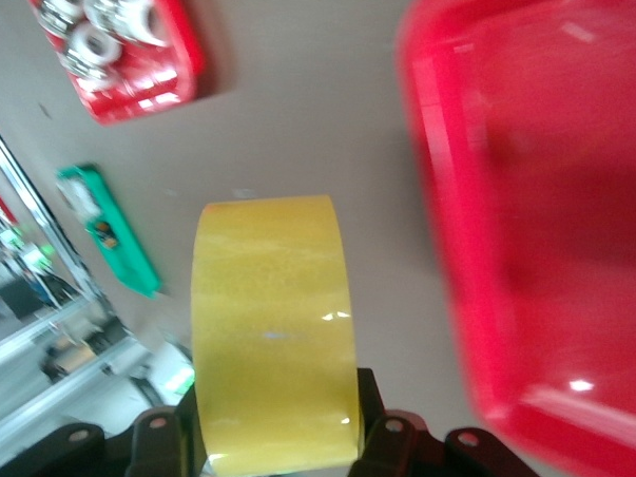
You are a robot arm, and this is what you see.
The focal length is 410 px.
With the point at x=323, y=425 set to zero depth, the point at x=382, y=337 sits at 12 inches.
The scene depth at the tray @ x=525, y=228 is 10 inches.
Checking the point at x=473, y=150 against the point at x=218, y=157, the farther from the camera turns out to be the point at x=218, y=157.
